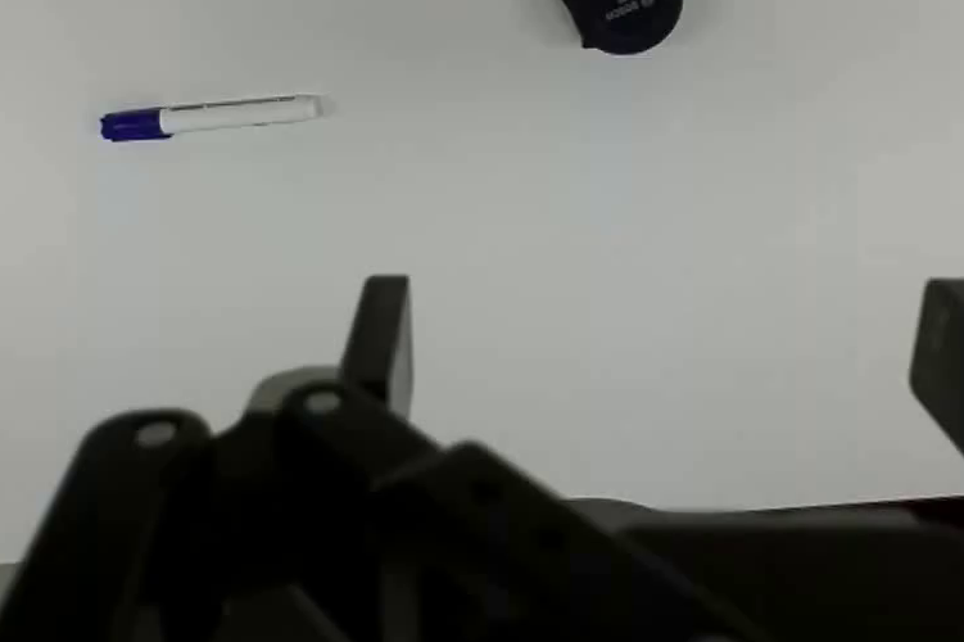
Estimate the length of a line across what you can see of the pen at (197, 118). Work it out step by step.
Actual size ~ 13.3 cm
Endpoints: (101, 128), (321, 107)
Apparent size = sqrt((321 - 101)**2 + (128 - 107)**2) = 221 px
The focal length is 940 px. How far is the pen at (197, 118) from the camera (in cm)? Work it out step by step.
Distance = focal length * actual size / apparent size = 940 * 13.3 / 221 = 56.6 cm
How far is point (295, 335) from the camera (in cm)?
68.1
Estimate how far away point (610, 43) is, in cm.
50.4
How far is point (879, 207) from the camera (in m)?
0.621
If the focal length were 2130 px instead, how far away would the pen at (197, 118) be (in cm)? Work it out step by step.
Distance = focal length * actual size / apparent size = 2130 * 13.3 / 221 = 128.2 cm
